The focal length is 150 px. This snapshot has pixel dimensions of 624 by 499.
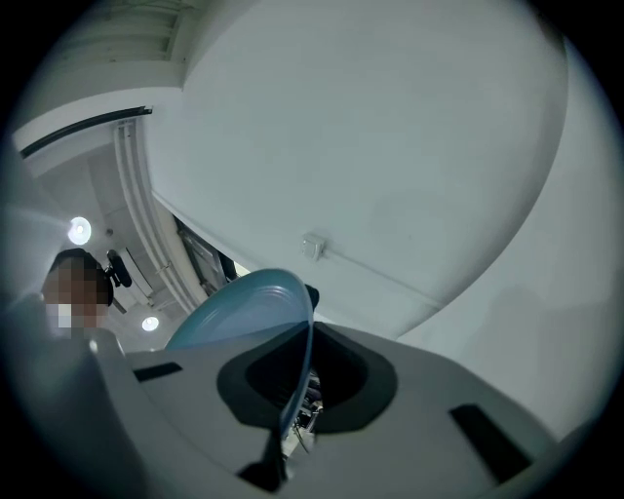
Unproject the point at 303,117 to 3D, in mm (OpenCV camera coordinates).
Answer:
(-39, -394, 350)

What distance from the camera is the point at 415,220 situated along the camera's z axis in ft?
1.168

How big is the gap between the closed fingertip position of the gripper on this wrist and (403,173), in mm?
395

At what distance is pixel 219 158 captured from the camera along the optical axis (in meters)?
0.585

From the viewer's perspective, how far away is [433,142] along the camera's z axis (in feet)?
0.808

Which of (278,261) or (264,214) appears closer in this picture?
(264,214)

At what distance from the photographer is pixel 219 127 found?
0.489m

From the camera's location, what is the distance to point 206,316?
174mm

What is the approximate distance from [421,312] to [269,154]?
0.818 meters

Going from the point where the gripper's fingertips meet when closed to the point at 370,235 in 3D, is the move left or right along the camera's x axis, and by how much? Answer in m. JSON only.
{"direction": "right", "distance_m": 0.176}

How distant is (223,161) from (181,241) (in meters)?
3.635

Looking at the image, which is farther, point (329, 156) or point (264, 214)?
point (264, 214)

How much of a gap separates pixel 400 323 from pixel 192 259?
4569 mm

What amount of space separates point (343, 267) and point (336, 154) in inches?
15.21

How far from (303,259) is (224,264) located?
65.69 inches

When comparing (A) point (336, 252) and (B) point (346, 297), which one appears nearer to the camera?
(A) point (336, 252)

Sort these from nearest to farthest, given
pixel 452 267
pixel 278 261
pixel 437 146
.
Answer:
pixel 437 146 < pixel 452 267 < pixel 278 261

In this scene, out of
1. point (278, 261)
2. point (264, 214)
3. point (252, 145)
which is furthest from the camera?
point (278, 261)

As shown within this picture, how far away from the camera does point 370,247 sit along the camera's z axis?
46.1 cm

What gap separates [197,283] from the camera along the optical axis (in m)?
3.587

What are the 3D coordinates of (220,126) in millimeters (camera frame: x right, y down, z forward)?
(-440, -566, 484)

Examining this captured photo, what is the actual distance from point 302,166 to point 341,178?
0.137m

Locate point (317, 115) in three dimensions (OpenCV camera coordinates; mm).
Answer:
(2, -382, 333)

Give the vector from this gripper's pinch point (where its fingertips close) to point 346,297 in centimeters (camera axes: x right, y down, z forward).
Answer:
(13.8, 16.0, 51.4)

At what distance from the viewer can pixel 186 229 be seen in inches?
89.59

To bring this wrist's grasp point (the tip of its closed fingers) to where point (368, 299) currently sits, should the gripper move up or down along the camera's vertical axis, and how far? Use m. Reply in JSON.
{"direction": "down", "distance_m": 0.154}

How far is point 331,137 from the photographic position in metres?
0.353
